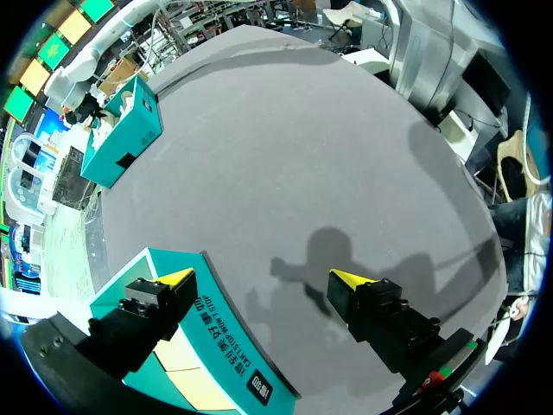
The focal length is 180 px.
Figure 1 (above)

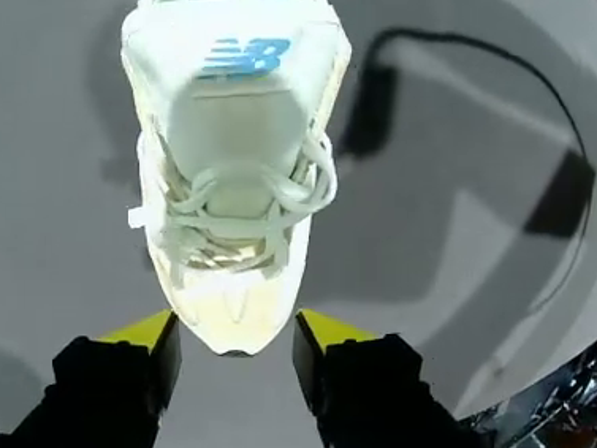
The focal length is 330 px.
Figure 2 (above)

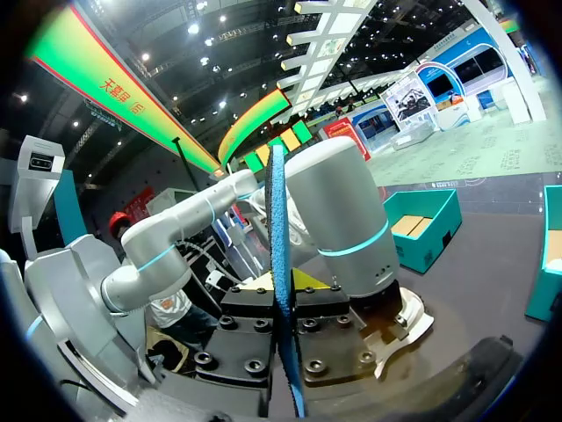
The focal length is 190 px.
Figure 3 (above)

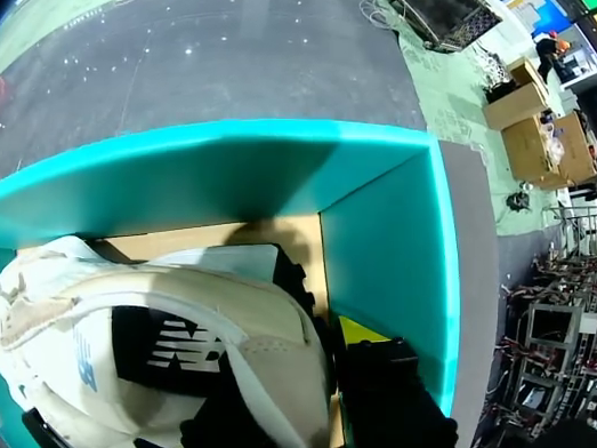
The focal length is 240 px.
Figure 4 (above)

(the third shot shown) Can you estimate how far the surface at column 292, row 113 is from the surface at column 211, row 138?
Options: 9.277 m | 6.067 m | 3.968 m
3.968 m
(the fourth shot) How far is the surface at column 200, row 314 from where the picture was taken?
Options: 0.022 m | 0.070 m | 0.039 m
0.070 m
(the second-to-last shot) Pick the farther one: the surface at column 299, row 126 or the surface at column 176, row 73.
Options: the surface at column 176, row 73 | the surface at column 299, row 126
the surface at column 299, row 126
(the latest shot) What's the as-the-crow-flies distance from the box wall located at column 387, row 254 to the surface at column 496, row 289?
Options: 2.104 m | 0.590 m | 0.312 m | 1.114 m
0.312 m
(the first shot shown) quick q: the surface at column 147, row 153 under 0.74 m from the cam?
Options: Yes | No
Yes
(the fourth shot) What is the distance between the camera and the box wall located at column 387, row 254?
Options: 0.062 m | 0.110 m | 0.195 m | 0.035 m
0.110 m
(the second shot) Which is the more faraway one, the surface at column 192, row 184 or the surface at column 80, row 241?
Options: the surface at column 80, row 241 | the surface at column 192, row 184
the surface at column 80, row 241
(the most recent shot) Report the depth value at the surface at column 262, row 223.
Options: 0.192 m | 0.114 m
0.192 m
